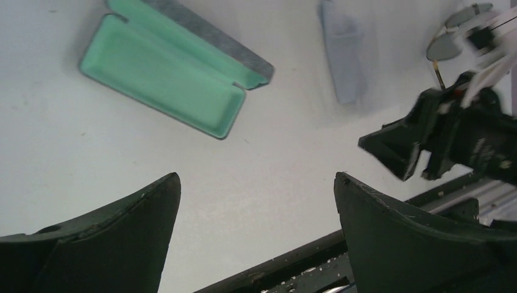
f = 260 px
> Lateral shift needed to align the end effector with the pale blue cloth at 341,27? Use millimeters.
About 121mm to the right.
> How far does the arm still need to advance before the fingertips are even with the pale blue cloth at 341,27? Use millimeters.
That'd be 290mm.
